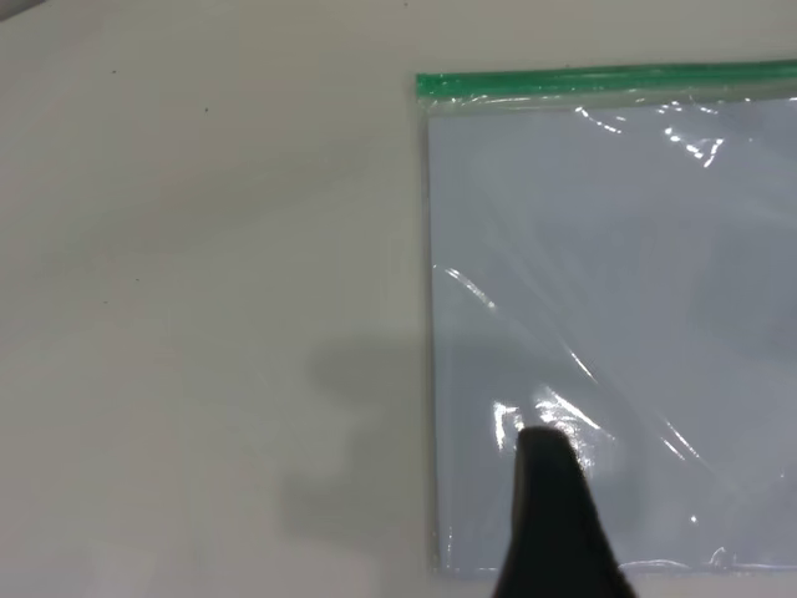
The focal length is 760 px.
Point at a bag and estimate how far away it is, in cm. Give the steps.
Position in the image: (623, 313)
Opposite edges: (606, 68), (620, 560)
Size in pixels = √((620 - 606)² + (560 - 68)²) = 492 px
Actual size ≈ 23.4 cm
Depth = focal length × actual size / size in pixels = 760 × 23.4 / 492 = 36.1 cm
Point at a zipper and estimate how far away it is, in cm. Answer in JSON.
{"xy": [598, 84], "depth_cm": 37.6}
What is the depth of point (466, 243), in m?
0.37
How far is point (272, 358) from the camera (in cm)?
36.9
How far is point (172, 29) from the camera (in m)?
0.40
